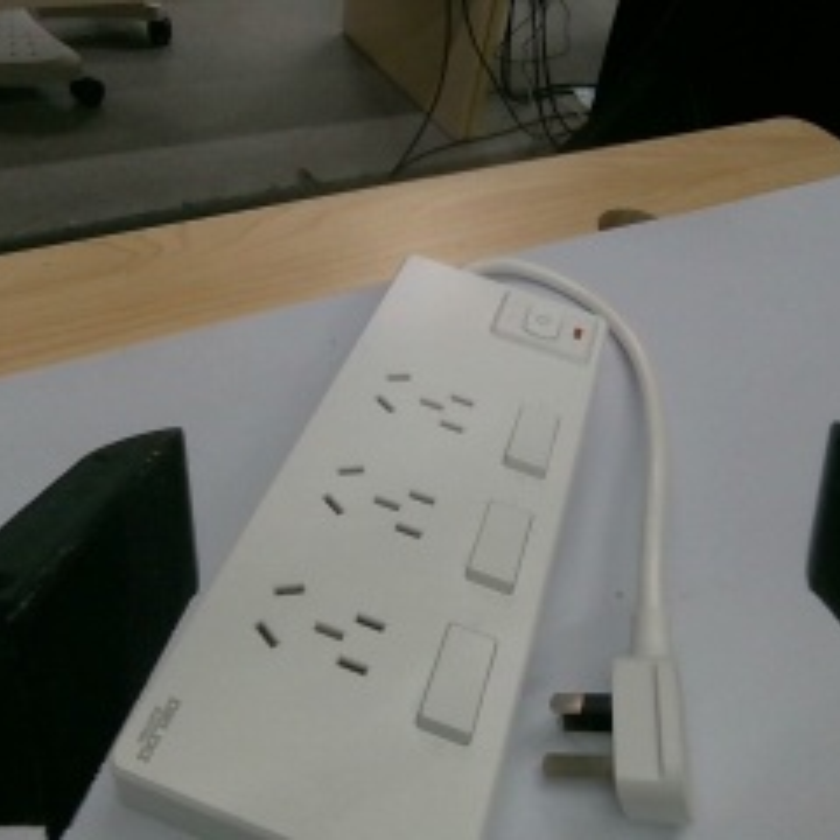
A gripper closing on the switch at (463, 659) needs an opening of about 14 mm.
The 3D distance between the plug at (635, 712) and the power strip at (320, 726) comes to 77 mm.
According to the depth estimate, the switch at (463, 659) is 196 mm from the camera.
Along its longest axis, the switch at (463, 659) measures 29 mm.
